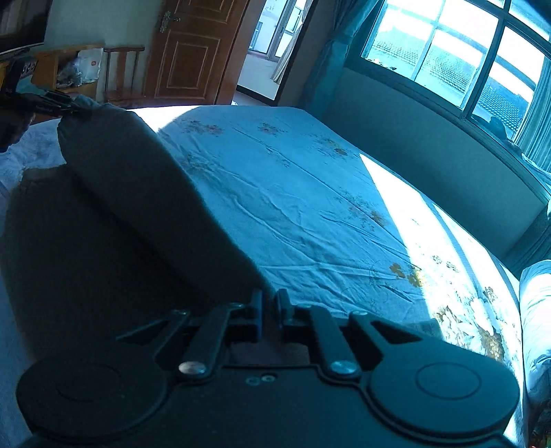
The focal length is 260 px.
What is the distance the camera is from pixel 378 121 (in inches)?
52.22

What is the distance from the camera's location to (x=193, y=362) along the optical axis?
5.8 cm

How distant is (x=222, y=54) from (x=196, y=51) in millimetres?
279

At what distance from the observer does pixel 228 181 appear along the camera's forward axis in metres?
0.508

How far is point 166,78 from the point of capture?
1.702 meters

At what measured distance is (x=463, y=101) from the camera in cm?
105.0

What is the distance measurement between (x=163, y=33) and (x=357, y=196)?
194.3cm

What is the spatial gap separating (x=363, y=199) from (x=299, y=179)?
0.606 ft

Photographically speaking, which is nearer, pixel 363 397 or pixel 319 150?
pixel 363 397

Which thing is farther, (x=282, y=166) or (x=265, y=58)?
(x=265, y=58)

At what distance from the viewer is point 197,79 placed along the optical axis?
1902 millimetres

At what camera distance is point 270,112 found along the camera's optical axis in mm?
1016

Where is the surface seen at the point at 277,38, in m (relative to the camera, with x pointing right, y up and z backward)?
(0.107, 3.005, -3.072)

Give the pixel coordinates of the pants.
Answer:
(144,206)

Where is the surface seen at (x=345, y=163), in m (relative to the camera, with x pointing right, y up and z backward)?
(0.258, 0.246, -0.832)

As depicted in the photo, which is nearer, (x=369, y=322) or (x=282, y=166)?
(x=369, y=322)

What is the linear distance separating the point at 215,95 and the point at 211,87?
0.356ft

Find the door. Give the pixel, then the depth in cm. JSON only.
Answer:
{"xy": [193, 51], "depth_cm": 167.3}

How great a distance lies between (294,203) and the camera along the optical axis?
51.5 centimetres
